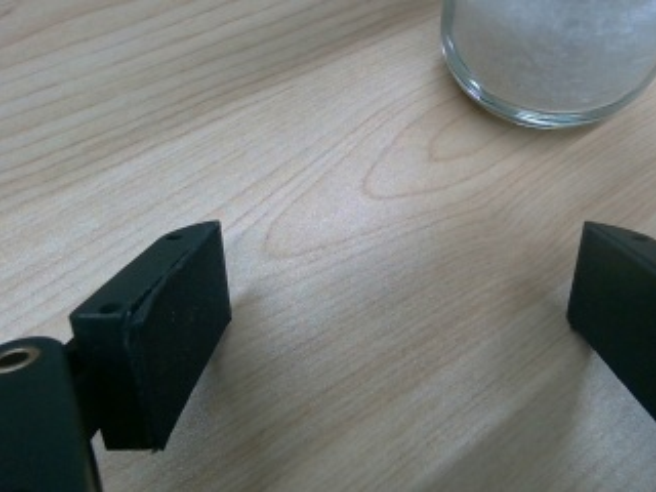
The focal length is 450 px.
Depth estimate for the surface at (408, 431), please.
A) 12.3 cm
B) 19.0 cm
A)
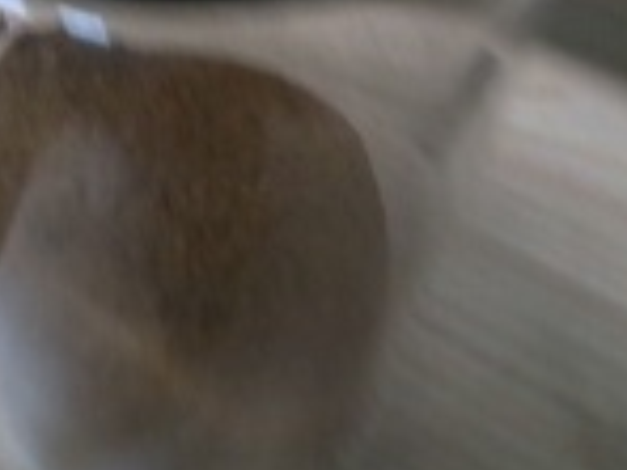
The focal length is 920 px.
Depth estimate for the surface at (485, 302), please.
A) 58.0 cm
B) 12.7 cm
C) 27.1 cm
B)
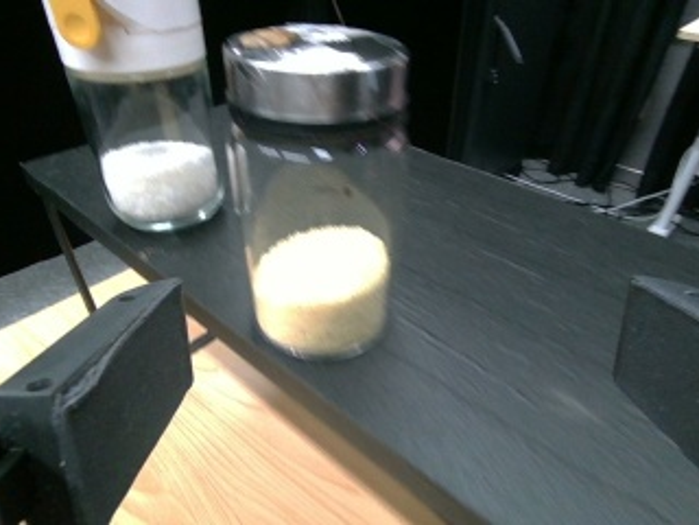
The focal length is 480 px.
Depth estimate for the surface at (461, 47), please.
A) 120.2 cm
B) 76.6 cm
A)
